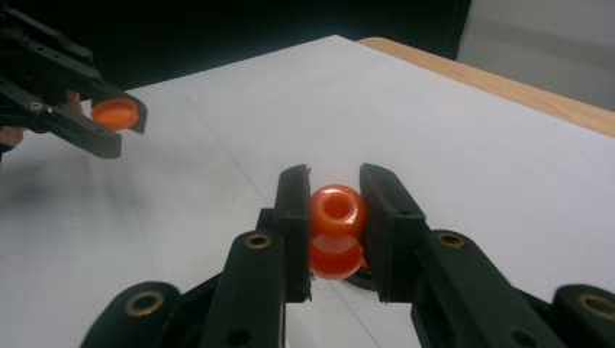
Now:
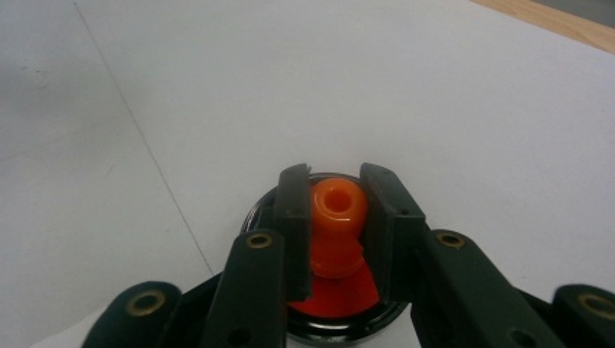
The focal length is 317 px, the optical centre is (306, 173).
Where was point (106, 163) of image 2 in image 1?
[229, 195]
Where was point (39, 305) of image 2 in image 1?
[210, 272]
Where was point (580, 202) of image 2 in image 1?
[537, 217]
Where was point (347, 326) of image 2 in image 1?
moved
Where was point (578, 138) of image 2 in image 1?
[538, 178]
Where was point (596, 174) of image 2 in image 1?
[549, 200]
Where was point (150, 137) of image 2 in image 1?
[253, 179]
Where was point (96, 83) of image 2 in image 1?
[210, 145]
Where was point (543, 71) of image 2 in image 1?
[517, 134]
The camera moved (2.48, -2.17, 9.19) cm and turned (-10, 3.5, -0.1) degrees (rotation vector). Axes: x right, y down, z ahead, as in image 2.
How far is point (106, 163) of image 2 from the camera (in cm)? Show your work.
Match in image 1: (229, 195)
Lens distortion: small
Corrected for the turn = (229, 195) rotated by (10, -3.5, 0.1) degrees = (208, 139)
Parallax in x = 208 - 106 = 102 px
Pixels from centre = 208 - 306 = -98 px
Depth = (focal length · move right - pixels from centre · move ahead) / parallax = (317 · 2.48 - (-98) · 9.19) / 102 = (786.16 - (-900.62)) / 102 = 1686.78 / 102 = 16.5 cm
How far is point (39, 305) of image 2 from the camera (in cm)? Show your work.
Match in image 1: (210, 272)
Lens distortion: small
Corrected for the turn = (210, 272) rotated by (10, -3.5, 0.1) degrees = (192, 215)
Parallax in x = 192 - 39 = 153 px
Pixels from centre = 192 - 306 = -114 px
Depth = (focal length · move right - pixels from centre · move ahead) / parallax = (317 · 2.48 - (-114) · 9.19) / 153 = (786.16 - (-1047.66)) / 153 = 1833.82 / 153 = 12.0 cm
